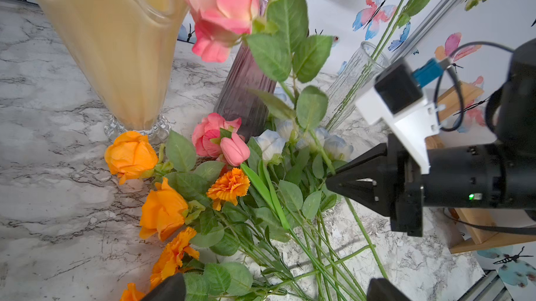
A sideways reach starts at the orange marigold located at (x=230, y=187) and ends at the creamy yellow vase. Which image direction is that, right or left?
Options: right | left
left
Which direction should the orange marigold be nudged, right or left, to bring it sideways toward the orange rose located at (x=130, y=157) in the picture?
Options: right | left
left
Considering only the orange marigold and the creamy yellow vase, is the creamy yellow vase in the foreground or the background?
Options: the background | the foreground
the foreground
If a sensor reports each object's distance from the lens in meters, which reading would be higher, the orange marigold or the creamy yellow vase?
Options: the creamy yellow vase | the orange marigold
the orange marigold
